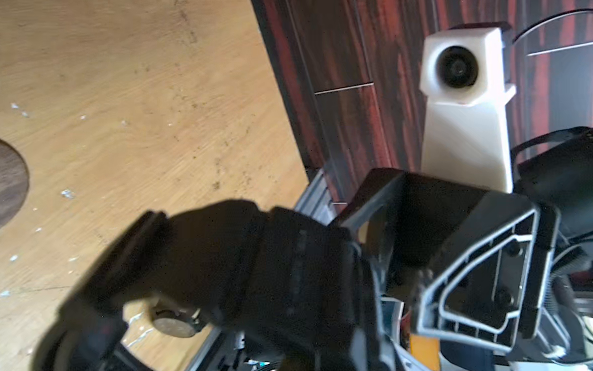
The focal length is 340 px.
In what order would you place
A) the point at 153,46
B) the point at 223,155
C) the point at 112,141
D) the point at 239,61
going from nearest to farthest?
the point at 112,141 → the point at 153,46 → the point at 223,155 → the point at 239,61

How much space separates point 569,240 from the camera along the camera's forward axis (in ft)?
0.640

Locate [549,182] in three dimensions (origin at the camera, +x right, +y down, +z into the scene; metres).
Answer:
(0.161, -0.002, 0.199)

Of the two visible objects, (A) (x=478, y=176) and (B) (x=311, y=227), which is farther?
(A) (x=478, y=176)

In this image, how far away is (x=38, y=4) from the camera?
0.878 ft

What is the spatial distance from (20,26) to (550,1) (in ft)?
1.795

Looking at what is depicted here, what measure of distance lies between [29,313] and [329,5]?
474mm

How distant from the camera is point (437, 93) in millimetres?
158

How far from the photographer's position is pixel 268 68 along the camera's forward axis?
527mm

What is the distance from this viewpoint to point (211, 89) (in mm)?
421

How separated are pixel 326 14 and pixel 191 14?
0.690 ft

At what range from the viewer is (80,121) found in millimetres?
294

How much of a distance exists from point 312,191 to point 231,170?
0.215 meters

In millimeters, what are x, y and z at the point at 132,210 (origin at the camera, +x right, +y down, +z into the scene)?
(-149, 20, 333)

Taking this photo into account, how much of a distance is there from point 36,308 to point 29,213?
2.48 inches

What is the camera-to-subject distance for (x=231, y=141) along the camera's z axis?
45.3 centimetres

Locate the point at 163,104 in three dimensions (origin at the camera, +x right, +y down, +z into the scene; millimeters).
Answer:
(-136, -81, 362)

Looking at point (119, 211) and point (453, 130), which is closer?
point (453, 130)

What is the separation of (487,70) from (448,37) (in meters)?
0.022

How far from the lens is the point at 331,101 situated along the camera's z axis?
1.896ft

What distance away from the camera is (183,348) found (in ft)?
1.243

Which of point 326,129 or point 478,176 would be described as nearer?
point 478,176

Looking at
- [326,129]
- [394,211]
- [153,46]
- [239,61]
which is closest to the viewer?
[394,211]
